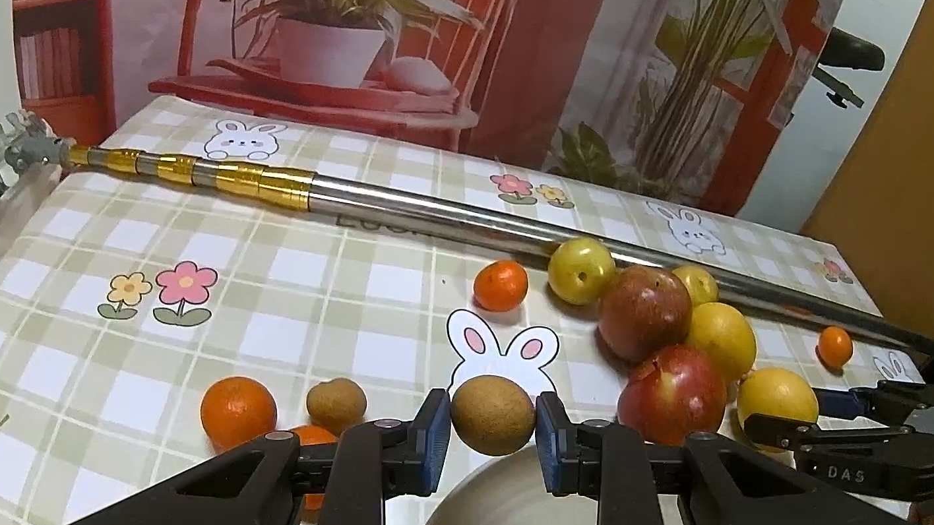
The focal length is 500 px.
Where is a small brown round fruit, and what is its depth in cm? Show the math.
Location: (493, 417)
Opposite edges: (493, 375), (493, 455)
Apparent span = 455 - 375 = 80 px
True span ≈ 2.5 cm
Distance = focal length * true span / apparent span = 500 * 2.5 / 80 = 15.6 cm
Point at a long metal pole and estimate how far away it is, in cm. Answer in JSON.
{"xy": [285, 188], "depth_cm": 33.7}
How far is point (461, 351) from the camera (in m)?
0.298
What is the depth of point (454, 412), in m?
0.151
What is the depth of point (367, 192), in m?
0.348
